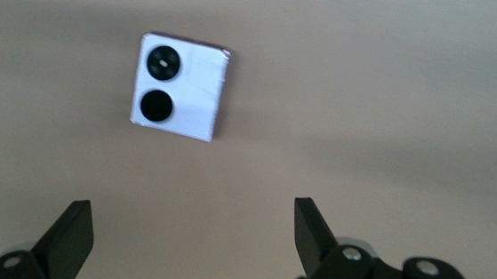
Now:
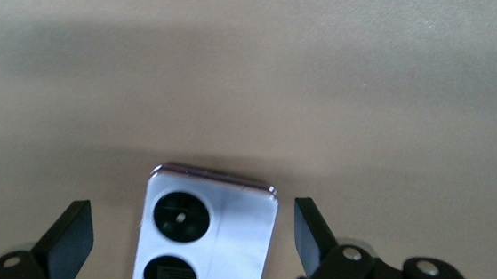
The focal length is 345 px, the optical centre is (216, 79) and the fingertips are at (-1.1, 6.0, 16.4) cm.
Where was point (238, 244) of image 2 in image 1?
[201, 84]
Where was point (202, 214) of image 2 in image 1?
[177, 61]
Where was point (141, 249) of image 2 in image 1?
[138, 83]
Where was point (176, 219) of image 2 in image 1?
[161, 65]
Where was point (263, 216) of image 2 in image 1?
[217, 65]
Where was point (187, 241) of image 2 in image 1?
[167, 80]
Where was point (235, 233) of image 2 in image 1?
[199, 76]
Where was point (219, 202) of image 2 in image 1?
[188, 54]
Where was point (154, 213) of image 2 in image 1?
[146, 60]
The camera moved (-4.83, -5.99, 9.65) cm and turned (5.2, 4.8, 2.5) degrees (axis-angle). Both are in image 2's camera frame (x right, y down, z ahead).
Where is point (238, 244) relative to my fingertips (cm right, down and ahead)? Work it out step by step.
Match in image 1: (201, 84)
Lens distortion: small
Corrected for the turn = (201, 84) rotated by (-5.2, -4.8, -2.5) degrees = (173, 117)
Disparity in y = 117 − 244 = -127 px
Pixels from centre = 117 − 79 = 38 px
Depth = (focal length × move down − pixels from centre × move ahead) ÷ disparity = (345 × (-5.99) − 38 × 9.65) ÷ (-127) = (-2066.55 − 366.7) ÷ (-127) = -2433.25 ÷ (-127) = 19.2 cm
Right of the camera = (x − centre x) × depth ÷ focal length = (238 − 216) × 19.2 ÷ 345 = 1.2 cm
Down from the camera = (y − centre y) × depth ÷ focal length = (244 − 79) × 19.2 ÷ 345 = 9.2 cm
From the fingertips = (right, down, depth) − fingertips = (1.2, 9.2, 19.2) − (-1.1, 6.0, 16.4) = (2.3, 3.2, 2.8) cm
Is that point where the fingertips would close? no
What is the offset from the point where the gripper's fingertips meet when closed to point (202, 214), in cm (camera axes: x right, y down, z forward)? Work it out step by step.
Match in image 1: (177, 61)
Lens distortion: small
Corrected for the turn = (177, 61) rotated by (-5.2, -4.8, -2.5) degrees = (147, 95)
Disparity in y = 95 − 214 = -119 px
Pixels from centre = 95 − 79 = 16 px
Depth = (focal length × move down − pixels from centre × move ahead) ÷ disparity = (345 × (-5.99) − 16 × 9.65) ÷ (-119) = (-2066.55 − 154.4) ÷ (-119) = -2220.95 ÷ (-119) = 18.7 cm
Right of the camera = (x − centre x) × depth ÷ focal length = (202 − 216) × 18.7 ÷ 345 = -0.8 cm
Down from the camera = (y − centre y) × depth ÷ focal length = (214 − 79) × 18.7 ÷ 345 = 7.3 cm
From the fingertips = (right, down, depth) − fingertips = (-0.8, 7.3, 18.7) − (-1.1, 6.0, 16.4) = (0.3, 1.3, 2.3) cm
Is that point where the fingertips would close? no
